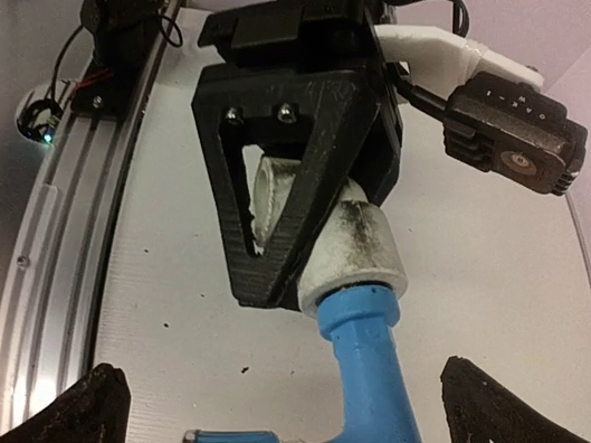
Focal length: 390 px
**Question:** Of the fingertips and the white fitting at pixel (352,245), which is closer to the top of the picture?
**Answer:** the white fitting at pixel (352,245)

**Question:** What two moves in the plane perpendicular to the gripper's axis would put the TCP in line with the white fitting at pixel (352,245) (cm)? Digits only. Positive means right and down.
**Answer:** 1.9, -2.3

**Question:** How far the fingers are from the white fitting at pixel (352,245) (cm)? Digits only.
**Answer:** 4.6

